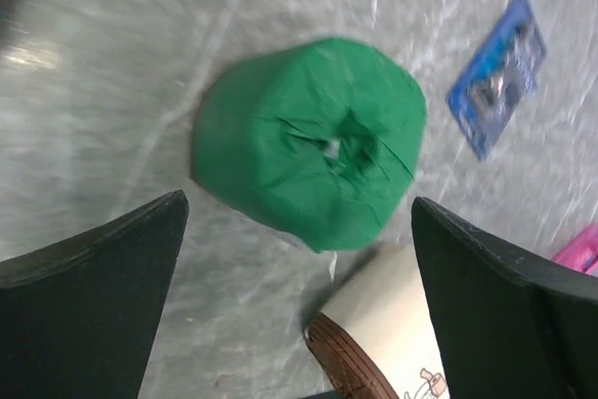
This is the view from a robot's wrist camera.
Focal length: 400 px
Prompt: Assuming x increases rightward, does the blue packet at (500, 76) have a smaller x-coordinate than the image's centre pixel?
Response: No

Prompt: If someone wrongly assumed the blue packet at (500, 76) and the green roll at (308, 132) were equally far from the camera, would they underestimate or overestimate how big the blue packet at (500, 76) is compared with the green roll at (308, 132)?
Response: Underestimate

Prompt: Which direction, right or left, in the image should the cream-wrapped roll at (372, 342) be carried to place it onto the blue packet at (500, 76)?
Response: Right

